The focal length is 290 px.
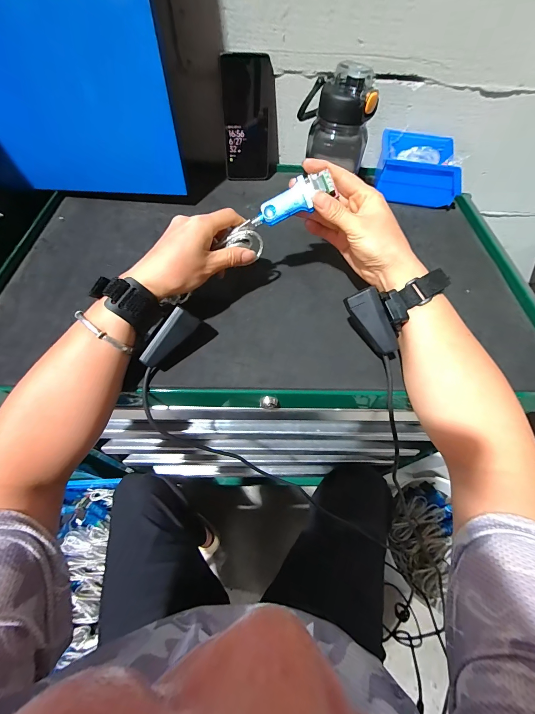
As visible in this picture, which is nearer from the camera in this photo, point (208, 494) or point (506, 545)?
point (506, 545)

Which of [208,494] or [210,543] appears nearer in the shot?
[210,543]

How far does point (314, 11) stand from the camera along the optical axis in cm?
38.5

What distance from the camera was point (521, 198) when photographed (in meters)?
0.603

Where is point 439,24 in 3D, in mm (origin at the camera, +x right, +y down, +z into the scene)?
(243, -468, 402)

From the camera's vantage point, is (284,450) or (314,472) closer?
(284,450)

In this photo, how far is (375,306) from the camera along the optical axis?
0.937 feet

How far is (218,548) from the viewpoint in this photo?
0.982 metres

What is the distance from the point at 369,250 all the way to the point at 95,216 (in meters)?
0.414

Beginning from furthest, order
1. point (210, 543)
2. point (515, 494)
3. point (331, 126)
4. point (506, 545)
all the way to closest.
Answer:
point (210, 543)
point (331, 126)
point (515, 494)
point (506, 545)

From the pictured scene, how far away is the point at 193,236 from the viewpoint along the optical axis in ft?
0.913

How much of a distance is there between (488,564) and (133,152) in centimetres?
87.6

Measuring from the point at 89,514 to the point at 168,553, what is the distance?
1.753 ft

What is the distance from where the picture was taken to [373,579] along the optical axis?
507 mm

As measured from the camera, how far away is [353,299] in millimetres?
289

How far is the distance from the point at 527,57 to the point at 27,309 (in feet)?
2.651

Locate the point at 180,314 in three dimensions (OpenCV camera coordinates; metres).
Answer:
(-0.088, -0.043, 0.289)

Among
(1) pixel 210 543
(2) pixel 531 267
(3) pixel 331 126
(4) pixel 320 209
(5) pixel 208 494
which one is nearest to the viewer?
(4) pixel 320 209

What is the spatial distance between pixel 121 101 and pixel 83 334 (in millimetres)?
633

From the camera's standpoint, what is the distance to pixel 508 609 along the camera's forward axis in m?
0.180

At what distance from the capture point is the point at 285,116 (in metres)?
0.488

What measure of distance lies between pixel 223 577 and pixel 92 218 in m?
1.075

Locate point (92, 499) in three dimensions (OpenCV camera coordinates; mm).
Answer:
(-548, 448, 896)
